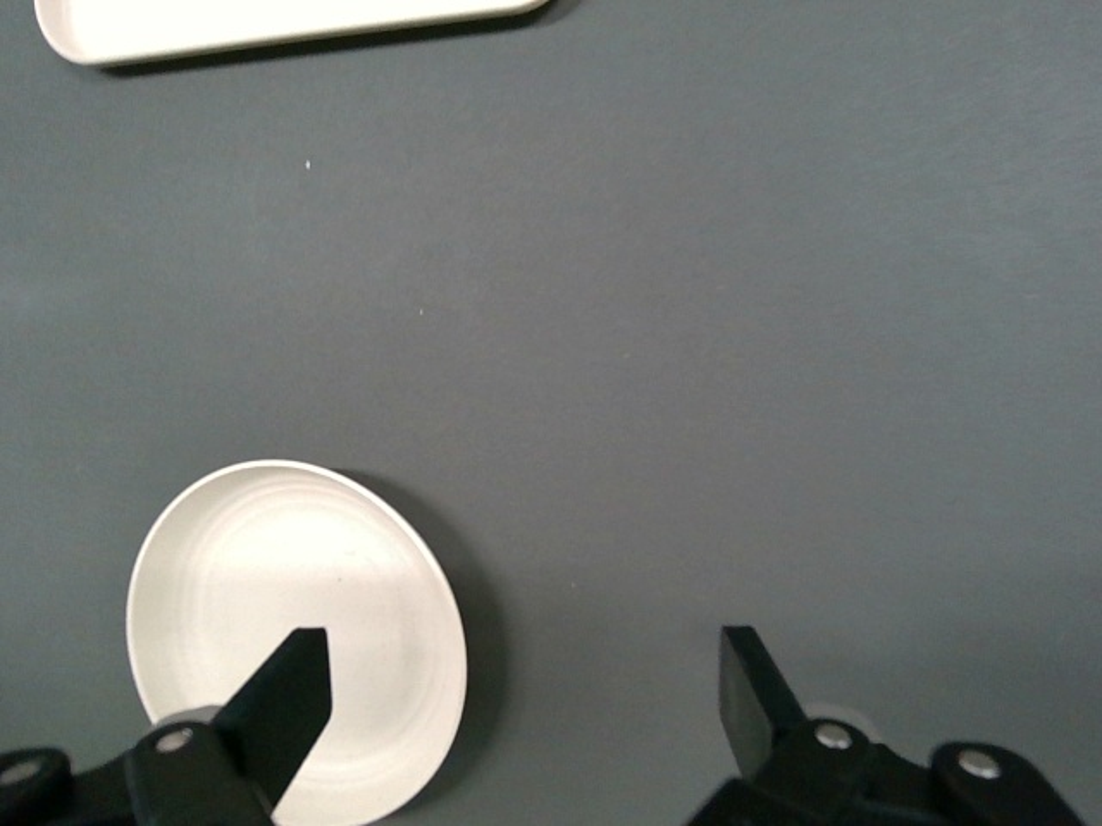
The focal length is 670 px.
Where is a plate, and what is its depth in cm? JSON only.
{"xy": [269, 549], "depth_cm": 36.7}
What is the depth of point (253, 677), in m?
0.129
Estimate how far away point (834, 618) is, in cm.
31.2
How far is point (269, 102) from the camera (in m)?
0.352
